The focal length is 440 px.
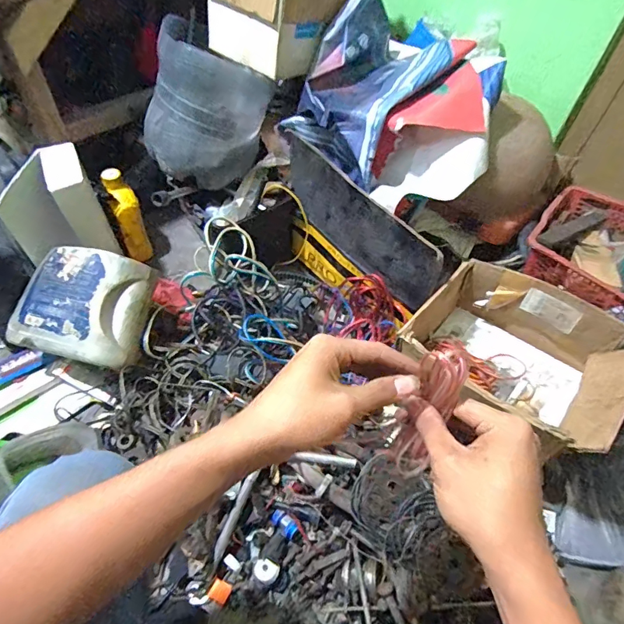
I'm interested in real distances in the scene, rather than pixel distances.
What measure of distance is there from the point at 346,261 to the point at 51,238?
1.900 ft

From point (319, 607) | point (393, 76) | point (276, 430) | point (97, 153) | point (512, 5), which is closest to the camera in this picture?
point (276, 430)

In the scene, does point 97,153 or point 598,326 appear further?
point 97,153

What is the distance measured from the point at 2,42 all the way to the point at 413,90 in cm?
70.2

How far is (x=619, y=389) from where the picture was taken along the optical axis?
0.635 m

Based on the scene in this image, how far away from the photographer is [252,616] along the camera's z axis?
26.53 inches

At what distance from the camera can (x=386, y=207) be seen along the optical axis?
734 millimetres

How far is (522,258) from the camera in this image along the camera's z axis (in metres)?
0.820

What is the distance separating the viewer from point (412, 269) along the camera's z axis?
79.2 centimetres

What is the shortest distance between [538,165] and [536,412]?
443mm

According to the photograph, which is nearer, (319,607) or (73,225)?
(319,607)

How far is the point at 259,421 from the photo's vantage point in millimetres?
305

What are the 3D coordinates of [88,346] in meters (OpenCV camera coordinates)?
(-0.372, 0.058, 0.739)

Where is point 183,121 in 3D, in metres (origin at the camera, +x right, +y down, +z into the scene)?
(-0.250, -0.370, 0.860)

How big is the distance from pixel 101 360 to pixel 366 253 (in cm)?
52.2

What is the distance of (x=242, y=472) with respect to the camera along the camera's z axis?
300 mm

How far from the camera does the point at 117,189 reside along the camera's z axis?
95.8 cm

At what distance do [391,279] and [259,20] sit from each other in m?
0.514

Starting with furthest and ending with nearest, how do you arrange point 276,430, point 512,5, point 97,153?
point 97,153, point 512,5, point 276,430

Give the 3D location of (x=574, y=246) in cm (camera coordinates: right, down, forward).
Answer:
(46.7, -11.7, 78.6)

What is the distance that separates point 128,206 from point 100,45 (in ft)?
1.035

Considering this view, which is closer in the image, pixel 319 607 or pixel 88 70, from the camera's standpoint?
pixel 319 607

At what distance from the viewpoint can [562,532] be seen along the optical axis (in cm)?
75.7
